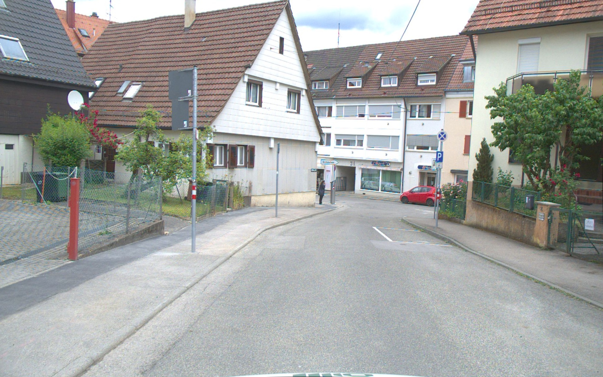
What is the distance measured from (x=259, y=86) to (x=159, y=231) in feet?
46.5

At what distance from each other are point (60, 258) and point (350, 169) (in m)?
47.3

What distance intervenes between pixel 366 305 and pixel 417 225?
15.4 metres

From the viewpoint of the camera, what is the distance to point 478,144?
20875 millimetres

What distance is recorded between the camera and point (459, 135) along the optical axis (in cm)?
4398

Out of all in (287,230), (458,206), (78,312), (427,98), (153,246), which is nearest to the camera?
(78,312)

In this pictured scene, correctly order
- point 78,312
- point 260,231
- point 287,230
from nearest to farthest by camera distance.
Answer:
point 78,312 < point 260,231 < point 287,230

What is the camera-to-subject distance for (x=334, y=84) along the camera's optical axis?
176 ft

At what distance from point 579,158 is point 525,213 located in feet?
8.28

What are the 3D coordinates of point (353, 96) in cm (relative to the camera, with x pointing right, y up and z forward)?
(471, 837, 5040)

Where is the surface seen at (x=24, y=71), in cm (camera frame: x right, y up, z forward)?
(-1259, 484, 2260)

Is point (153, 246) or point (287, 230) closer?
point (153, 246)

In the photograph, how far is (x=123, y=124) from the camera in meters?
25.3

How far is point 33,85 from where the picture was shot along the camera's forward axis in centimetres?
2283

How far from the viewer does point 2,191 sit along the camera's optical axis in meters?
20.5

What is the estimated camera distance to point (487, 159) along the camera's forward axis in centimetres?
2026

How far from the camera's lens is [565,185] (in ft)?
49.7

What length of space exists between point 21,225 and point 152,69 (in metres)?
18.1

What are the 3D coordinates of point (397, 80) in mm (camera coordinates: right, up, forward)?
(8610, 9435, 47978)

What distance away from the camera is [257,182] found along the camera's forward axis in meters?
25.7

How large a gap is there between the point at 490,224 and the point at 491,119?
4.34m

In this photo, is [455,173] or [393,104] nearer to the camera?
[455,173]
